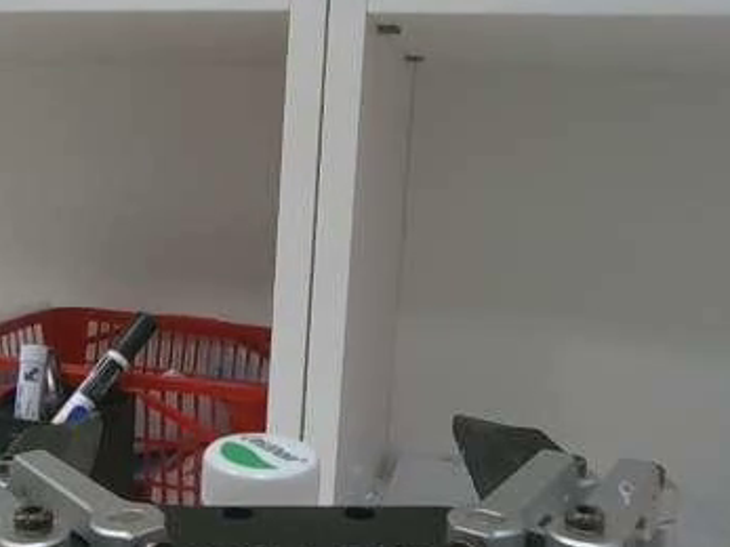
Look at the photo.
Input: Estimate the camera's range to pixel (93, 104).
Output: approximately 676 millimetres
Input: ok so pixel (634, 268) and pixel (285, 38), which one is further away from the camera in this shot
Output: pixel (634, 268)
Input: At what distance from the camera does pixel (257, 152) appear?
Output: approximately 661 millimetres
